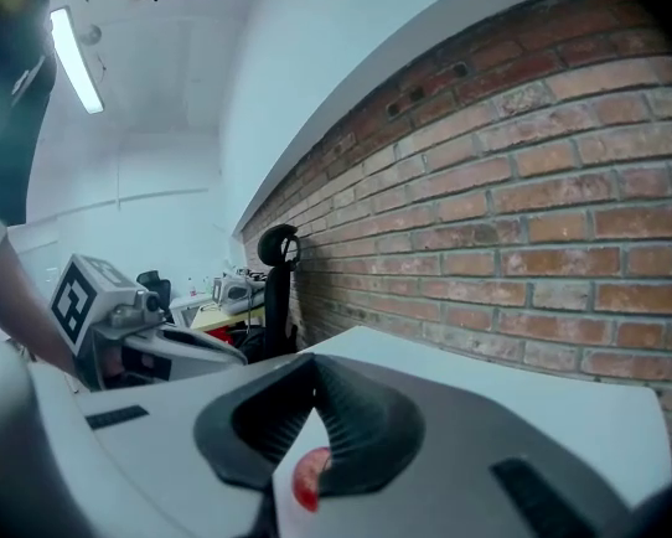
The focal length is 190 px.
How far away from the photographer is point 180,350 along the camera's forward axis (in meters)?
0.117

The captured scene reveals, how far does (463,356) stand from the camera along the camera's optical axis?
1.248ft

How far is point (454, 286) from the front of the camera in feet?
1.263

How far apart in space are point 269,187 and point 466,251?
0.959 m

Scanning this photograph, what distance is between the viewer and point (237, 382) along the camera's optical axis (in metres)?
0.067

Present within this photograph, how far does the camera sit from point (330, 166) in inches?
25.04

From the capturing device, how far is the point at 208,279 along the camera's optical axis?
6.593 ft

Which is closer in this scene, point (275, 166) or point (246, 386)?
point (246, 386)

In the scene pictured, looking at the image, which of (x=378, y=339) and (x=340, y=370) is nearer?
(x=340, y=370)

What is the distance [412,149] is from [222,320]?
117.6 cm

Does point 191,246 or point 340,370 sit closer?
point 340,370

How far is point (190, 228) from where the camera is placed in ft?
6.143

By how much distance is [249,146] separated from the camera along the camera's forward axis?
0.918 metres

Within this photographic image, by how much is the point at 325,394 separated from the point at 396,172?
0.496m

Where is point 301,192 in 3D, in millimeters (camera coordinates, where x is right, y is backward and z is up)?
(-156, -828, 356)

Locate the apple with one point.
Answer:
(310, 479)

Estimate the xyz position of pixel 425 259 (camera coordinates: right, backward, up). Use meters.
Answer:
(0.216, -0.432, 0.022)

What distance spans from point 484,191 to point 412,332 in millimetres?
384
